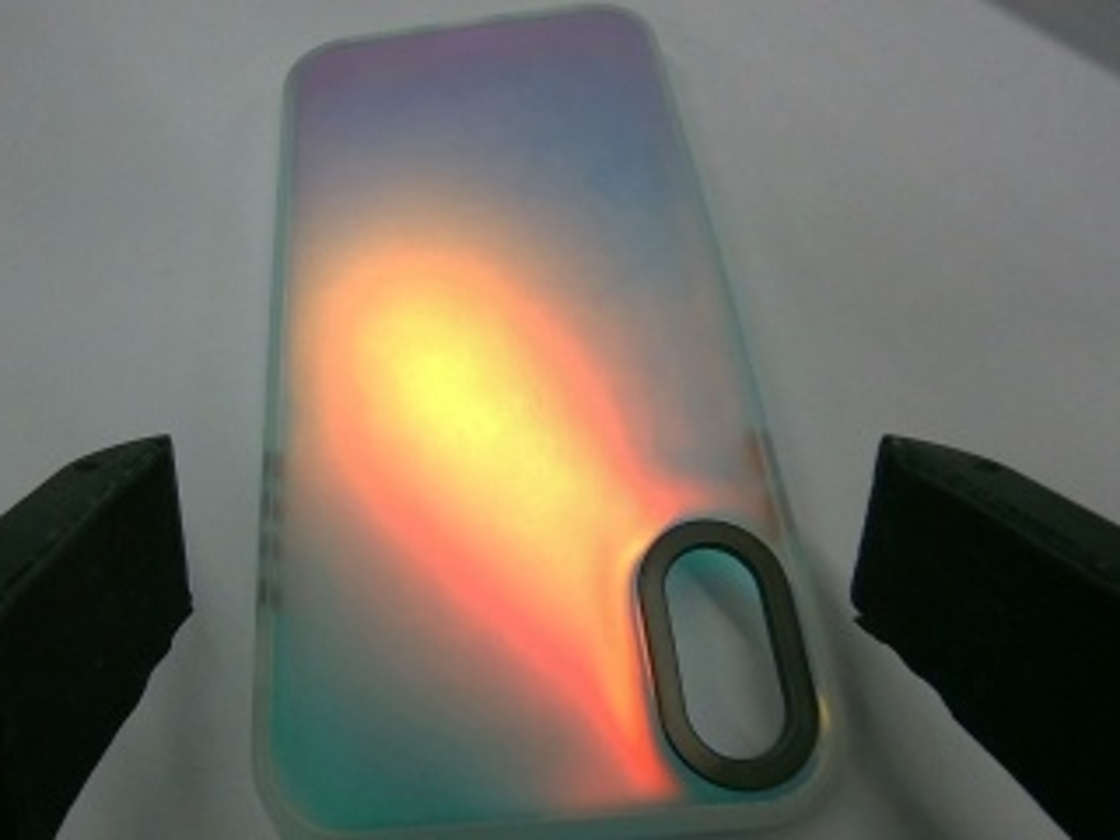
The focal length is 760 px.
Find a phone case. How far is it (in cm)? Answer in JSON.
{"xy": [519, 463], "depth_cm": 12.1}
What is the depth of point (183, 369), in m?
0.135
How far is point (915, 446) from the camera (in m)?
0.083
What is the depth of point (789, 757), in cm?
9.9
